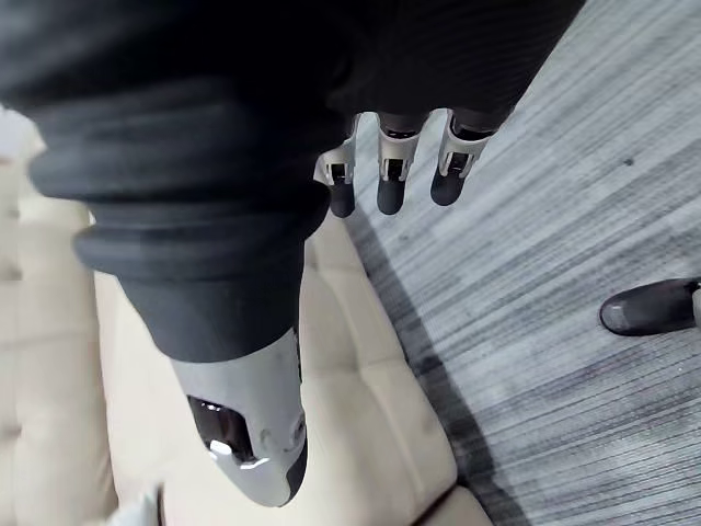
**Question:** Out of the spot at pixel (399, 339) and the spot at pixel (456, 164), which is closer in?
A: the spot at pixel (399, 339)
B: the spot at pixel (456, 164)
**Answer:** B: the spot at pixel (456, 164)

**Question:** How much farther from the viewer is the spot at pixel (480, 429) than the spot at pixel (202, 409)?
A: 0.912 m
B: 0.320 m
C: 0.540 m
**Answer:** C: 0.540 m

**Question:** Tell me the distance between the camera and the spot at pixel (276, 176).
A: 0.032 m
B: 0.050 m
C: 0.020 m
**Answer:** B: 0.050 m

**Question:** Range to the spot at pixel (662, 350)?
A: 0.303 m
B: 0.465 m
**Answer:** B: 0.465 m

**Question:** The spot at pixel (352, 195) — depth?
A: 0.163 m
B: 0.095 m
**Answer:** A: 0.163 m

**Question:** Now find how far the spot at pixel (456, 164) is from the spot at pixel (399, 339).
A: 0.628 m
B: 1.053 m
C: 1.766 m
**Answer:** A: 0.628 m

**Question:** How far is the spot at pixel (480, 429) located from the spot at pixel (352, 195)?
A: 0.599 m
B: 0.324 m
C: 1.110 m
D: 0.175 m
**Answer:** A: 0.599 m

